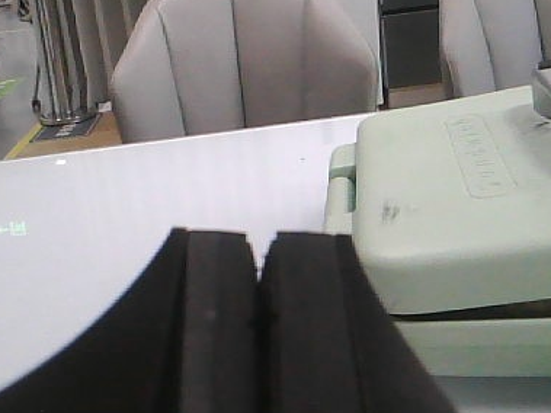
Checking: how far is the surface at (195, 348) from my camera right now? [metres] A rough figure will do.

~0.09 m.

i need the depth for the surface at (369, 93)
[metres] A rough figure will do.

~1.24 m.

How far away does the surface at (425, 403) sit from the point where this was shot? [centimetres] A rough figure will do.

~8 cm.

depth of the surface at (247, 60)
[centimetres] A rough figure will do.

~133 cm.

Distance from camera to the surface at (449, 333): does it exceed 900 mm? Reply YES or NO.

NO.

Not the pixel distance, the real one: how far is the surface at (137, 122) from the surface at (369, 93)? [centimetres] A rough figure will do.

~41 cm.

